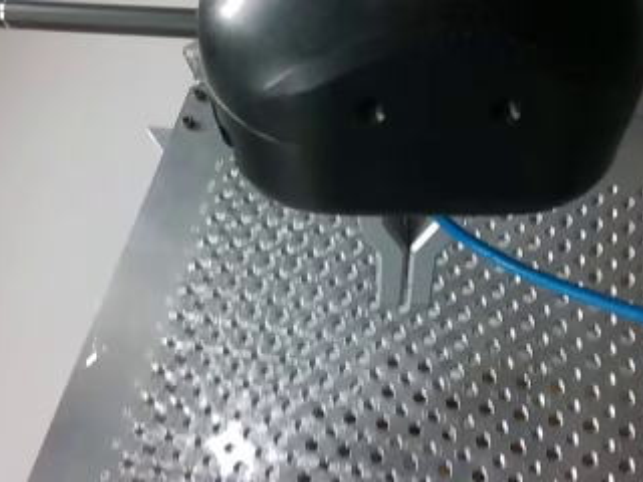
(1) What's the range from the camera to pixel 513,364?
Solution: Around 37 centimetres.
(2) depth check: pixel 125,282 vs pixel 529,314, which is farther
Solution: Pixel 125,282 lies farther out.
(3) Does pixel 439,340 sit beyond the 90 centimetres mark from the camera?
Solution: no
